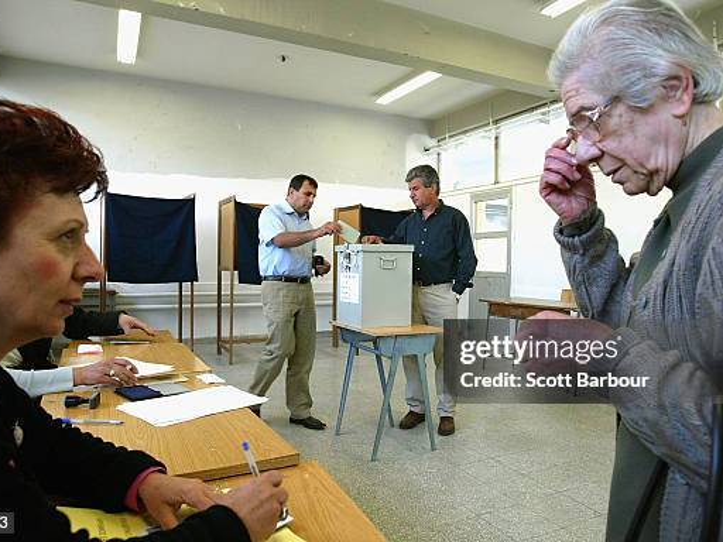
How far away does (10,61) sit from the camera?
519 cm

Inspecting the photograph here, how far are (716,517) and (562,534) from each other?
163cm

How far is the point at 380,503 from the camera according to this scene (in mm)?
2140

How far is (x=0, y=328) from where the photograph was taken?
1.77 ft

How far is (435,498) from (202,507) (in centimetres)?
165

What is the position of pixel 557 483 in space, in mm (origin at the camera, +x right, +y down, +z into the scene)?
(894, 971, 2344)

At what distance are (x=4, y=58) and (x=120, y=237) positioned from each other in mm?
2204

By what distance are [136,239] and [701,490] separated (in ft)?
16.9

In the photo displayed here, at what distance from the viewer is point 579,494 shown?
2229 mm

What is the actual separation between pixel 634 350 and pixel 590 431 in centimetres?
286

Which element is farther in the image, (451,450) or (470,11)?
(470,11)

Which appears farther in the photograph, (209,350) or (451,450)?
(209,350)

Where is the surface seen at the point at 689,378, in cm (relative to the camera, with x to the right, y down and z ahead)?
(34, 11, 53)

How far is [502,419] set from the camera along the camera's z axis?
3.30m

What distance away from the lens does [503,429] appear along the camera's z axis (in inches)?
122

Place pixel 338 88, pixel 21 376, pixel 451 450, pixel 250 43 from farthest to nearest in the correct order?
pixel 338 88
pixel 250 43
pixel 451 450
pixel 21 376

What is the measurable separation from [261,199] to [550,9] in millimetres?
3719

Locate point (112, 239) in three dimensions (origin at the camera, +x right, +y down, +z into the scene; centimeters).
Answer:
(-236, -30, 489)

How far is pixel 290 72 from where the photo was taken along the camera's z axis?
18.5 ft

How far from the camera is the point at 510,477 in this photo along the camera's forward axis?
2408 millimetres

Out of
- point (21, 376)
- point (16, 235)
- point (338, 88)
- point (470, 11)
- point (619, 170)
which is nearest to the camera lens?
point (16, 235)

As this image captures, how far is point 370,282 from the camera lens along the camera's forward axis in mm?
2677

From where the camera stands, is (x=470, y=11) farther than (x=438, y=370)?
Yes
